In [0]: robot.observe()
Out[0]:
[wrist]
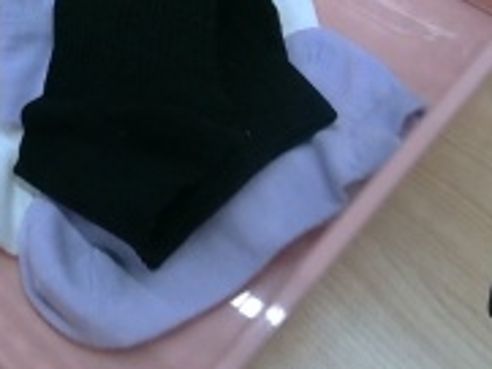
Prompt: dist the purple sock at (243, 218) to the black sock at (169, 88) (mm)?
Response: 60

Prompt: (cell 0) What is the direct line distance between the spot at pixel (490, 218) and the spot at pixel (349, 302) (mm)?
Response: 68

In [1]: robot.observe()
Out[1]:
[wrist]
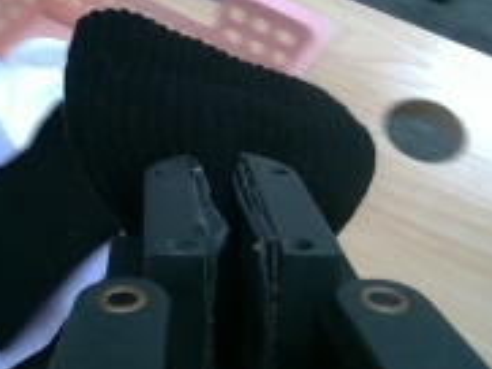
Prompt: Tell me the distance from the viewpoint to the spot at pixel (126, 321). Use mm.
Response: 65

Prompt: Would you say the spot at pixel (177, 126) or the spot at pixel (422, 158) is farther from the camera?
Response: spot at pixel (422, 158)

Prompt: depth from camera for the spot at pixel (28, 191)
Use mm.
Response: 301

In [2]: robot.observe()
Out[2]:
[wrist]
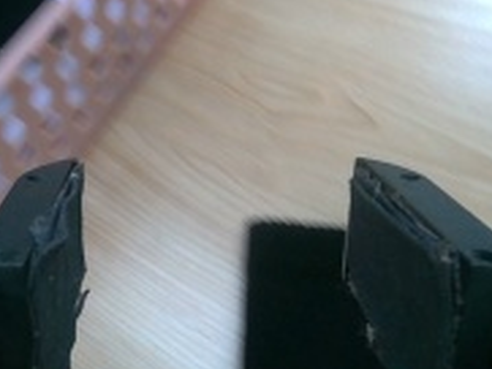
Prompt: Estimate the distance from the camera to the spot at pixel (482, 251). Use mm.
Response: 76

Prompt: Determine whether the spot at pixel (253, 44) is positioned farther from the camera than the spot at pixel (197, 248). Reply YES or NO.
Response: YES

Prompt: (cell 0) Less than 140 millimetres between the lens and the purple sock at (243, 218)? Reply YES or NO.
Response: NO

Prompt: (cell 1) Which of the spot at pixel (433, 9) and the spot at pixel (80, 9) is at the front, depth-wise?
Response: spot at pixel (80, 9)

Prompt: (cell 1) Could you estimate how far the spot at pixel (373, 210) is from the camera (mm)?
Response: 347

